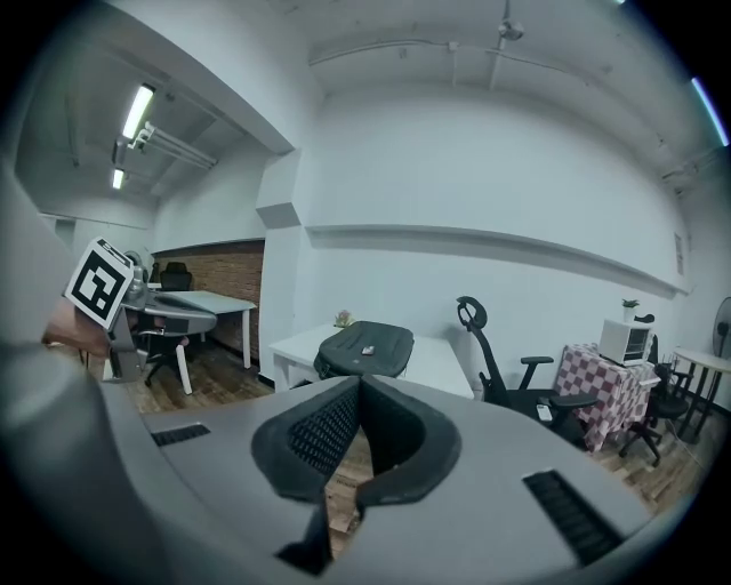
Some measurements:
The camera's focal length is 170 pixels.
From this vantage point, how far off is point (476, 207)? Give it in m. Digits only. 1.0
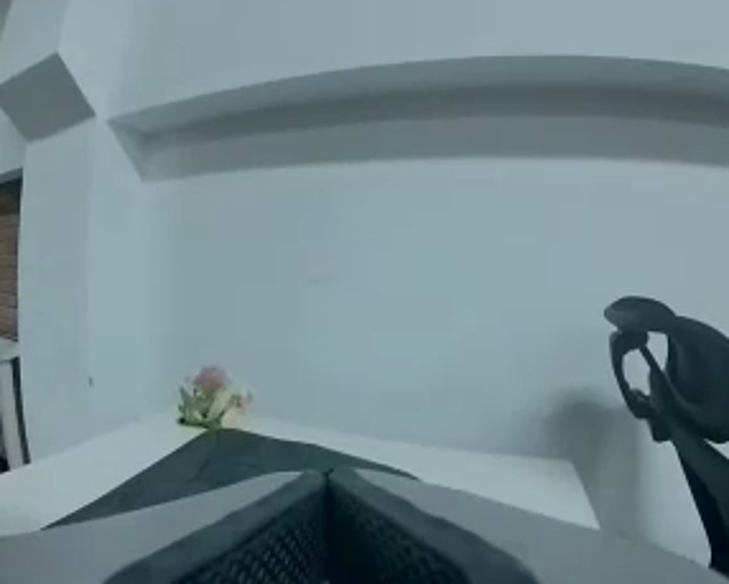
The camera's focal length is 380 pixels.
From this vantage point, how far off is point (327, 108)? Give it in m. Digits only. 0.9
